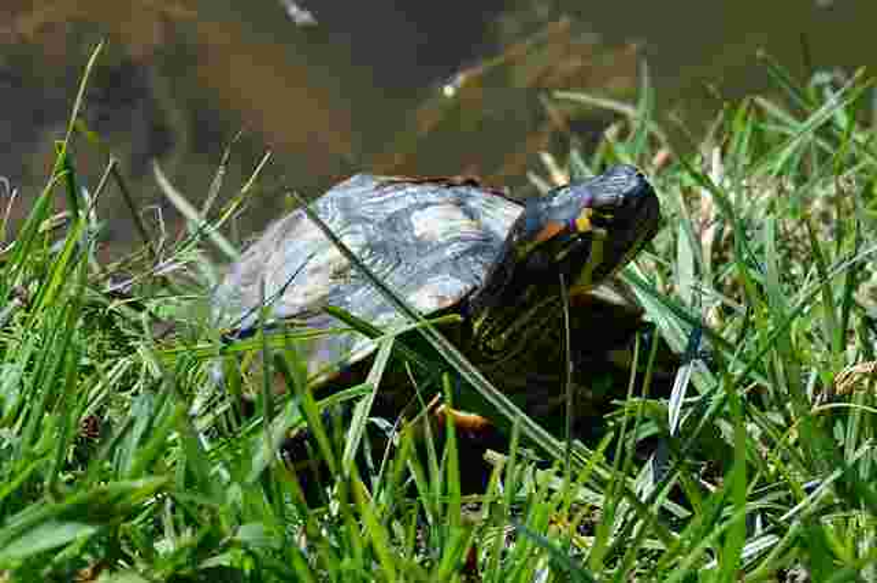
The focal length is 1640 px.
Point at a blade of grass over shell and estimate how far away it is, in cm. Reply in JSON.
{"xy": [487, 385], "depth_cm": 86.0}
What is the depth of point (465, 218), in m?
1.121
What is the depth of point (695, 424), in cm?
92.2
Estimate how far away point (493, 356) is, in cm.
105.5
